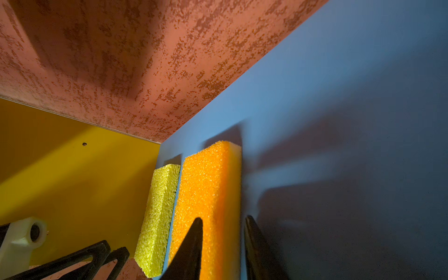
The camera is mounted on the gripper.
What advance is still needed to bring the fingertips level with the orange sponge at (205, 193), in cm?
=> 2.6 cm from the fingertips.
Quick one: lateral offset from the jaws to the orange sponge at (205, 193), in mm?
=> Around 12 mm to the left.
